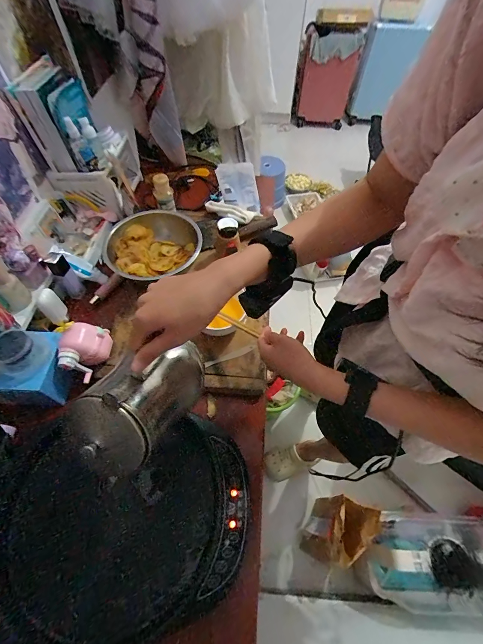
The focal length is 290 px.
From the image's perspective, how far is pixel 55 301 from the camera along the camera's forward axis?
61.3cm

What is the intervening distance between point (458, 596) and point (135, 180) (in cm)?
145.0

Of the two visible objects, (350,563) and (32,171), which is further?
(350,563)

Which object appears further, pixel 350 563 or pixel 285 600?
pixel 285 600

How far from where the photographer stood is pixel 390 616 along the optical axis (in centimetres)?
84.0

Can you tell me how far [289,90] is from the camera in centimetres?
228.9

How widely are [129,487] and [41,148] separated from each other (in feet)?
2.59

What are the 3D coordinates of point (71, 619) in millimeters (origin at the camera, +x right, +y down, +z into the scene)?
(-211, 369, 365)

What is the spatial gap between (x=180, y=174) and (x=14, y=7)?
479 mm

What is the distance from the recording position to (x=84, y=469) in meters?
0.49

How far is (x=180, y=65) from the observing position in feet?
2.80

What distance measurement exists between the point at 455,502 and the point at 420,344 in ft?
4.14

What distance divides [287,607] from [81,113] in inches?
56.33

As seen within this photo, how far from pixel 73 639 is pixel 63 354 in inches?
14.99

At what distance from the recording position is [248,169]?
797mm

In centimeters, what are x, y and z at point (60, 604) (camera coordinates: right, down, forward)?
(-23.0, 35.8, 37.3)

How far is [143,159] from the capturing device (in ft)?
3.24

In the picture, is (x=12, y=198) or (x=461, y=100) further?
(x=12, y=198)

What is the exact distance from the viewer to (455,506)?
1101mm

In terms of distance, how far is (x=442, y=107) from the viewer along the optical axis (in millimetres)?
221

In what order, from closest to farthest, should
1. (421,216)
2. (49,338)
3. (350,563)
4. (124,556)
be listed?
1. (421,216)
2. (124,556)
3. (49,338)
4. (350,563)

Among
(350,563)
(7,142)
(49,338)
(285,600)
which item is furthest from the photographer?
(285,600)

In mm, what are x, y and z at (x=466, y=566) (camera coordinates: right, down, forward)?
(589, 641, 772)
